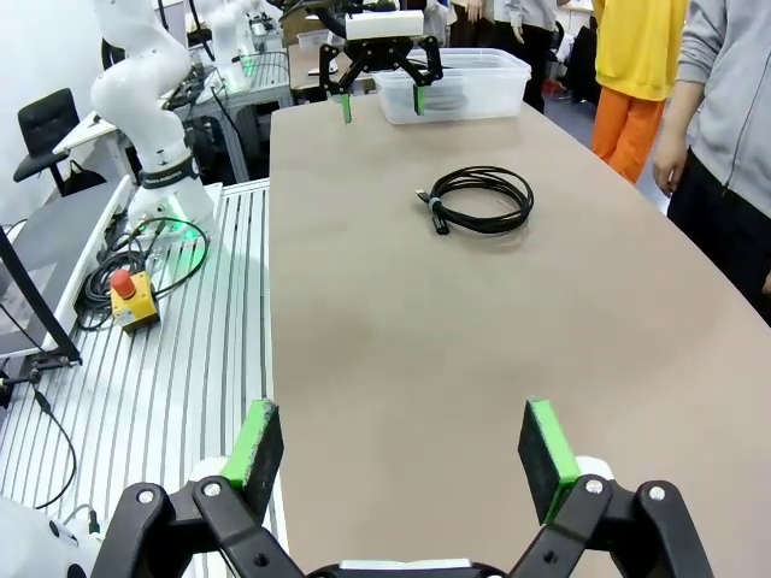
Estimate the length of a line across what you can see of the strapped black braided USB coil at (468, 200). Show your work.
Real span ≈ 15.9 cm
Opposite edges: (423, 200), (533, 200)
Apparent span = 533 − 423 = 110 px
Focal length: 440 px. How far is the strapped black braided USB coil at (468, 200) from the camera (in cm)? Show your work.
Distance from the camera = focal length × real span ÷ apparent span = 440 × 15.9 ÷ 110 = 63.6 cm
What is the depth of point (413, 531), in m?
0.30
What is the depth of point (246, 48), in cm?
197.7
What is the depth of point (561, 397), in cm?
37.8
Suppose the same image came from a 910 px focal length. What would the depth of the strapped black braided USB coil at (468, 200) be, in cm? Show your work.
Distance from the camera = focal length × real span ÷ apparent span = 910 × 15.9 ÷ 110 = 131.5 cm
